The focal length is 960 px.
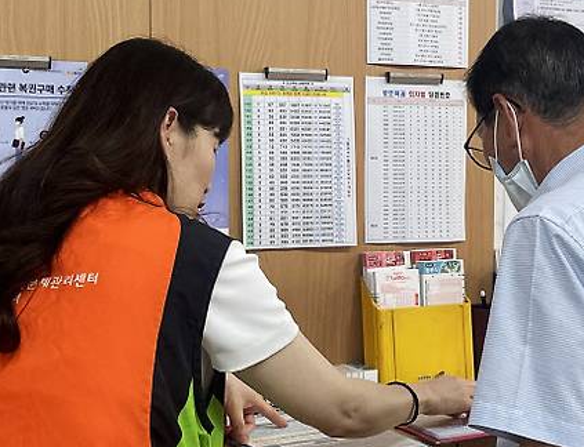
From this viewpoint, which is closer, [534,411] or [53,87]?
[534,411]

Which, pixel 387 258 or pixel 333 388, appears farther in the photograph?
pixel 387 258

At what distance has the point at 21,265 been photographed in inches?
45.8

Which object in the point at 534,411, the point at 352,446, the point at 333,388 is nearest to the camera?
the point at 534,411

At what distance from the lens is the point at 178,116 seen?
4.44ft

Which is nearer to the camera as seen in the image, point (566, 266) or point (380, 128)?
point (566, 266)

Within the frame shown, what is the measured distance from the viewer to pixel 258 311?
1.23 meters

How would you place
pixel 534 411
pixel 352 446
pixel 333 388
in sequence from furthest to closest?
pixel 352 446, pixel 333 388, pixel 534 411

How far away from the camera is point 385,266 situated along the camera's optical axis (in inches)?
84.6

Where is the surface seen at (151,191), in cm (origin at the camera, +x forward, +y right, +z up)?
(129, -19, 4)

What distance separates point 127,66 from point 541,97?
0.59m

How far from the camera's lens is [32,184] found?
4.08 ft

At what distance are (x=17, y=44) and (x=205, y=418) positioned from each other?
99 cm

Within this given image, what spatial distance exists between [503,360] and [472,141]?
1.18 meters

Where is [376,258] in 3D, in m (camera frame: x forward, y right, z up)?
(2.15, 0.19, -0.08)

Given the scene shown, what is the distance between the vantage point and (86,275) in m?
1.15

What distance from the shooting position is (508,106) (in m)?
1.40

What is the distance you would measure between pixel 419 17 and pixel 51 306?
1376 mm

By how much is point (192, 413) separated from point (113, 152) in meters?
0.36

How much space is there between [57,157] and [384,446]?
773mm

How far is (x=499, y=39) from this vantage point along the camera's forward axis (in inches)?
56.1

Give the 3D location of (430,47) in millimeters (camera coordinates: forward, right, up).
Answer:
(2264, 326, 414)

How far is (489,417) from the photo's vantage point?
1148 millimetres
